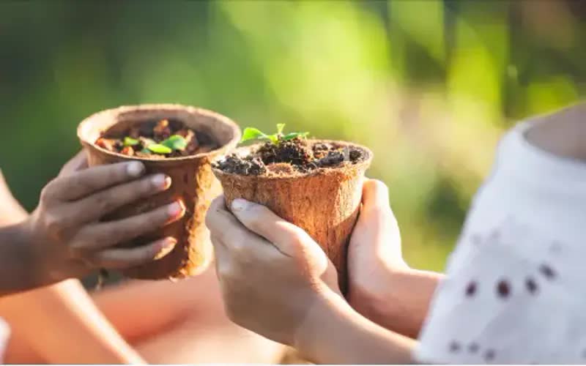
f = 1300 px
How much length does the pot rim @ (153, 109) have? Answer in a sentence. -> At full length, the pot rim @ (153, 109) measures close to 3.7 inches.
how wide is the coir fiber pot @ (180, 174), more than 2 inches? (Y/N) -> Y
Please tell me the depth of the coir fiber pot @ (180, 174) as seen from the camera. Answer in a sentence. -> From the lens, the coir fiber pot @ (180, 174) is about 28.1 inches away.
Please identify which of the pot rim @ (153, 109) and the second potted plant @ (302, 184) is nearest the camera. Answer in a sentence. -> Checking the pot rim @ (153, 109) against the second potted plant @ (302, 184), the one with less depth is the second potted plant.
